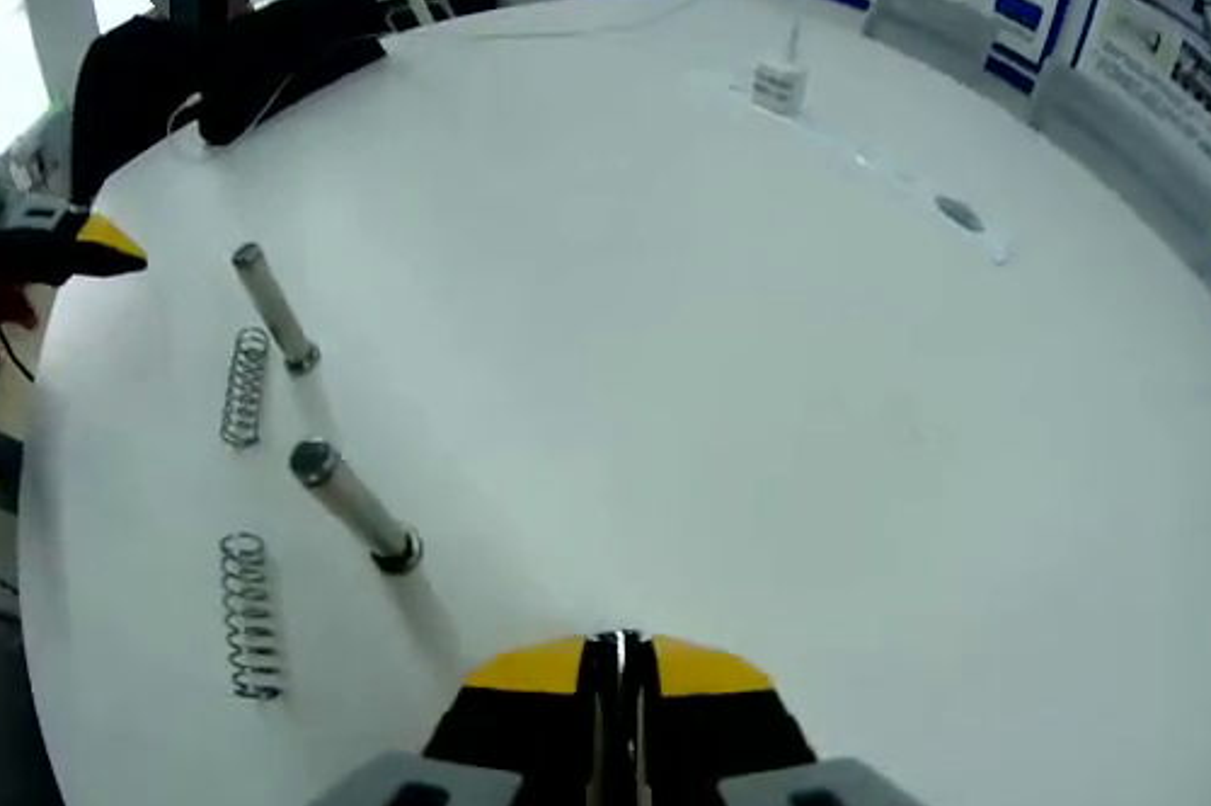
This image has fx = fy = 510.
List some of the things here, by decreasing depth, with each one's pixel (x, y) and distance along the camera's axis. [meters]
white plug adapter: [778, 85]; 0.323 m
metal coil spring: [240, 415]; 0.161 m
metal rod: [253, 267]; 0.135 m
metal coil spring: [255, 659]; 0.113 m
metal rod: [316, 463]; 0.092 m

